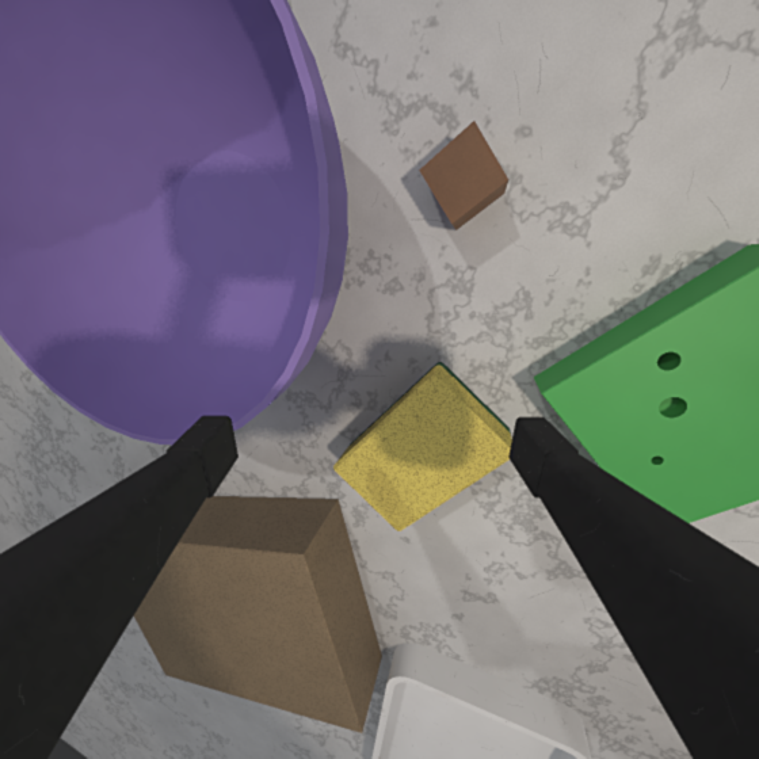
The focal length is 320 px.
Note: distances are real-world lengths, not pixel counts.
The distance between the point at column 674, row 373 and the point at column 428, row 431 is 10.4 centimeters.
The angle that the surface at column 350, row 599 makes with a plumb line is 0 degrees.
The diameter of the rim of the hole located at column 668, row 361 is 0.8 centimeters.
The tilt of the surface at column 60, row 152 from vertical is 30 degrees.
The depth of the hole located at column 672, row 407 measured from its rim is 0.7 centimeters.
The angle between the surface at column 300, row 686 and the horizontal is 0 degrees.
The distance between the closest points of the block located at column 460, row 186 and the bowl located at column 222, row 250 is 3.2 centimeters.
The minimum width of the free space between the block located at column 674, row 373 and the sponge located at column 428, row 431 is 2.6 centimeters.
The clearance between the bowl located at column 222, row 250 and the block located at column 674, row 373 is 10.1 centimeters.
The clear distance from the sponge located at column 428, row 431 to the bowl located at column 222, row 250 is 5.2 centimeters.
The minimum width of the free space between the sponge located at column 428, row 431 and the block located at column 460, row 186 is 6.7 centimeters.
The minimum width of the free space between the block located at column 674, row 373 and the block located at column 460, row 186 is 8.1 centimeters.
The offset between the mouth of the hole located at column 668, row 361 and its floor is 1.2 centimeters.
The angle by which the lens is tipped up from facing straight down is 25 degrees.
